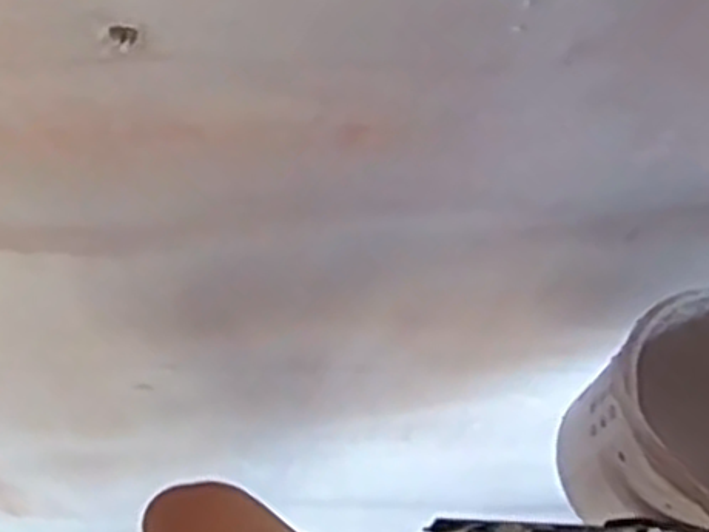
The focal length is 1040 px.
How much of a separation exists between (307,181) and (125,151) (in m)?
0.134

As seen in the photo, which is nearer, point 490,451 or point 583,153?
point 583,153

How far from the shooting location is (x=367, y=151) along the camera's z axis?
28.42 inches

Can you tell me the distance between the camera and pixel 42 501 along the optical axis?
1.817 metres

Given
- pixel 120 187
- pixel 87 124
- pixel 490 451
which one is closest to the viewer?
pixel 87 124

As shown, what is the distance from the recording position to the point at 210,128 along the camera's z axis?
69.5cm

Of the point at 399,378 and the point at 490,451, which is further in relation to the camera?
the point at 490,451

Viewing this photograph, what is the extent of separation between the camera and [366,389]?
1206 mm

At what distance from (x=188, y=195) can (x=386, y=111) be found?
0.184 meters

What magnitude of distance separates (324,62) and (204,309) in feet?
1.320

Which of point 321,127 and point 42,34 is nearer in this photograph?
point 42,34

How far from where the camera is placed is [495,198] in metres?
0.782

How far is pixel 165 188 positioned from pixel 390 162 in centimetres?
17.1

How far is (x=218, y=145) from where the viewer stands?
0.715 metres

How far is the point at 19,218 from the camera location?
80.4 cm

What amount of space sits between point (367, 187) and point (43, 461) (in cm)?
97.5

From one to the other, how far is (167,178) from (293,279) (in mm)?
198

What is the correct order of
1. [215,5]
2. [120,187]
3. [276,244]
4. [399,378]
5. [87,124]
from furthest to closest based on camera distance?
[399,378], [276,244], [120,187], [87,124], [215,5]

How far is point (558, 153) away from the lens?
719 millimetres

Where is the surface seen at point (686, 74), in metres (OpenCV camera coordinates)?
(0.204, -0.118, 0.641)

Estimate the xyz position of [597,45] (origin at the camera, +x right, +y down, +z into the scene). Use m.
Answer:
(0.142, -0.130, 0.611)

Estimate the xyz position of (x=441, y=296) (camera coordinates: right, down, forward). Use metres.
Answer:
(0.079, 0.028, 0.955)

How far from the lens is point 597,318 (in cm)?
99.3
